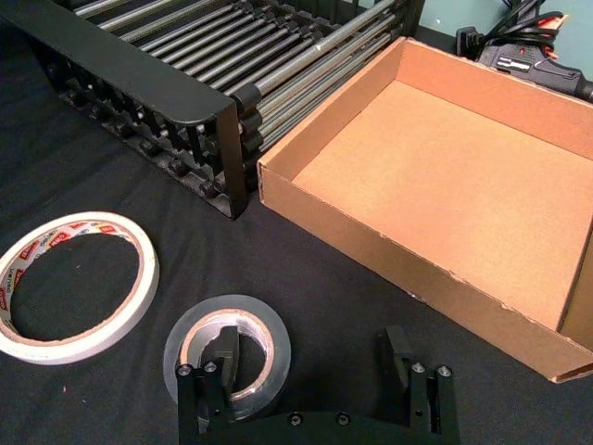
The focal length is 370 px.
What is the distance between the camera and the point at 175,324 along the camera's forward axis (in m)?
0.195

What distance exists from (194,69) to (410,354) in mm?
295

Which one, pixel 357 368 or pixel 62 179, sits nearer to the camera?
pixel 357 368

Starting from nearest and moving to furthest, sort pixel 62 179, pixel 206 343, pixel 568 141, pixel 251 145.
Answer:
pixel 206 343
pixel 251 145
pixel 62 179
pixel 568 141

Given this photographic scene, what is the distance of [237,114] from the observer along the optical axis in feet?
0.653

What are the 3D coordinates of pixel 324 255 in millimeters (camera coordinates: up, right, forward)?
(-17, 16, 231)

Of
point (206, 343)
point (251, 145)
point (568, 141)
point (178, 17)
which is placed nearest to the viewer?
point (206, 343)

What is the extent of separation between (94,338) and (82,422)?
0.126 feet

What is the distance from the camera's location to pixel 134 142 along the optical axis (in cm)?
28.1

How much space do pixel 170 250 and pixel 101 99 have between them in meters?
0.150

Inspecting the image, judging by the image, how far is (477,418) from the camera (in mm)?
177

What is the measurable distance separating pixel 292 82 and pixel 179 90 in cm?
7.6

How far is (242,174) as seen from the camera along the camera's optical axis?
220 mm

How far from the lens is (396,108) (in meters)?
0.321

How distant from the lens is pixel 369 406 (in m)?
0.180

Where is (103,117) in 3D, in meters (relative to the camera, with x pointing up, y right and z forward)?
(0.090, -0.159, 0.294)

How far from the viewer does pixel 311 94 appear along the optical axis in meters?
0.250

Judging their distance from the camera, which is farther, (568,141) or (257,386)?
(568,141)

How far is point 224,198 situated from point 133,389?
125mm

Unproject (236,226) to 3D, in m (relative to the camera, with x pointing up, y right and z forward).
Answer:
(0.001, -0.041, 0.243)

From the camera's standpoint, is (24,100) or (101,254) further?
(24,100)

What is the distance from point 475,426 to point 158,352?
164 mm

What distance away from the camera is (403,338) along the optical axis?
17.2cm
